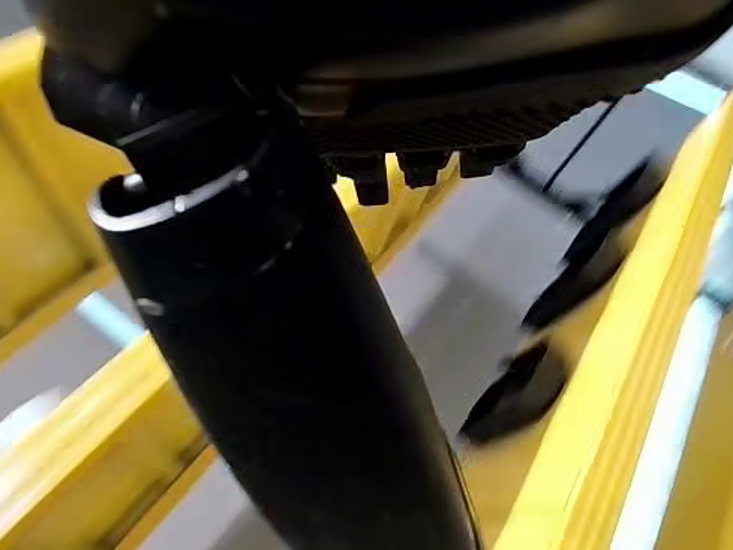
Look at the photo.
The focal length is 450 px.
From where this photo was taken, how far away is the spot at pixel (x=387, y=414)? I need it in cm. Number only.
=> 7.1
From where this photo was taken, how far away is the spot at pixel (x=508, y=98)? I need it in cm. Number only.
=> 6.3
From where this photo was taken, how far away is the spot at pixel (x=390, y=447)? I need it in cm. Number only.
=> 7.3
